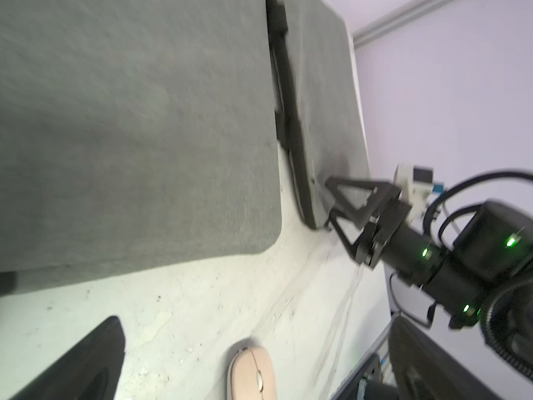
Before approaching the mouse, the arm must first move 1 centimetre to the left and 17 centimetres down.
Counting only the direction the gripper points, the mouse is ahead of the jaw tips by 8 centimetres.
